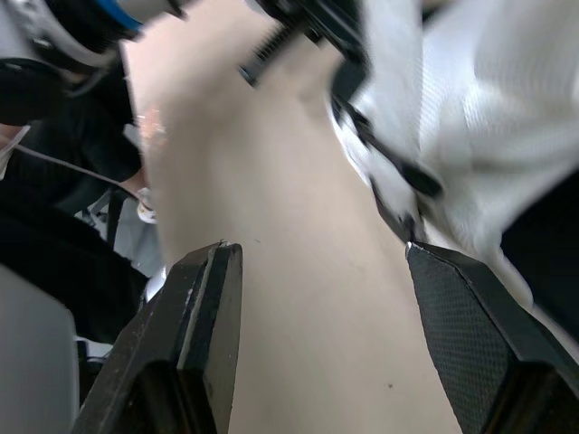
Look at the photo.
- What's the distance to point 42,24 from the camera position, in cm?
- Approx. 21.7 centimetres.
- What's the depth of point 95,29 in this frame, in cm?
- Approx. 22.4 centimetres.
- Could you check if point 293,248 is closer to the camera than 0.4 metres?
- Yes.
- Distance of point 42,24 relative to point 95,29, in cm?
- Approx. 3.0 centimetres.
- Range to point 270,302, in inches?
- Approx. 7.6 inches.
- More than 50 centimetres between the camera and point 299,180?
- No.
